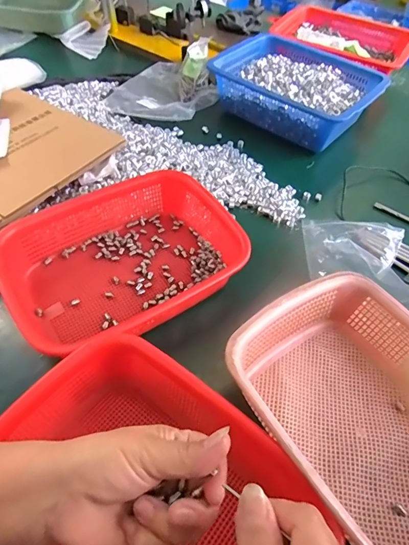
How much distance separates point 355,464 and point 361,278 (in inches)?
7.99

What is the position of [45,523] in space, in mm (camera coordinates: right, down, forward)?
(-97, 153, 231)

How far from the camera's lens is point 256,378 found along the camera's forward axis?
43.5 cm

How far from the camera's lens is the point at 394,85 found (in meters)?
0.943

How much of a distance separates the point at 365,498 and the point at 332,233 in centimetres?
34.0

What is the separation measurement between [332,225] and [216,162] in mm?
244

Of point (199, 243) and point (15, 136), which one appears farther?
point (15, 136)

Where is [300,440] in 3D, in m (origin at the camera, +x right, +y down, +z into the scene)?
(0.105, 0.183, 0.414)

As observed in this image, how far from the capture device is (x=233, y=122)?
0.829m

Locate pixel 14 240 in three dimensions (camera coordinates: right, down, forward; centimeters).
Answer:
(-24.3, -4.1, 48.6)

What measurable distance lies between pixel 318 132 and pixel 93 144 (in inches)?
15.91

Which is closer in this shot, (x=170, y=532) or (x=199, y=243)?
(x=170, y=532)

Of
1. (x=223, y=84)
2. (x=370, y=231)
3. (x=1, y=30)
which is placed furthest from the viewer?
(x=1, y=30)

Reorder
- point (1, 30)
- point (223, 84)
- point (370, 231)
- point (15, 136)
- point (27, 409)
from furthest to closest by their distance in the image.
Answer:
point (1, 30), point (223, 84), point (15, 136), point (370, 231), point (27, 409)

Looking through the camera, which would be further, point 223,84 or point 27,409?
point 223,84

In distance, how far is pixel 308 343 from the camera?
47.4 centimetres

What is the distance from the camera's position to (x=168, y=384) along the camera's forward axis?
380mm

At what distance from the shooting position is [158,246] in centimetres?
55.4

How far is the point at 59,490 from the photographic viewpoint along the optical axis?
0.231 meters

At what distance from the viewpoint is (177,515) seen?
0.226 meters

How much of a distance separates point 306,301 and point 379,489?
0.665 ft

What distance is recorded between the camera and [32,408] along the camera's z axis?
14.01 inches

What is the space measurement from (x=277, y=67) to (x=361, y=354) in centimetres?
62.8
